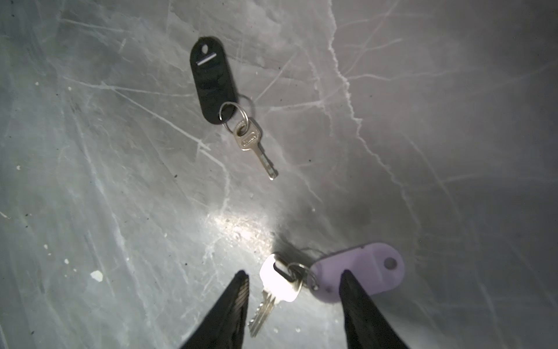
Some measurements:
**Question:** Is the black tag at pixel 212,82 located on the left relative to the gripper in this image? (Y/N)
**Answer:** Y

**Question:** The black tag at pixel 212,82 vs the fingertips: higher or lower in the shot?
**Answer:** The black tag at pixel 212,82 is higher in the shot.

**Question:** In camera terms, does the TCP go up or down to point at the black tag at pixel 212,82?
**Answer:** Move the hand up.

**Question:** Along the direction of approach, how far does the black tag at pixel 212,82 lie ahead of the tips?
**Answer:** 6.0cm from the fingertips.

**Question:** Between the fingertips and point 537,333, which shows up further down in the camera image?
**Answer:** In the camera image, point 537,333 appears further down.

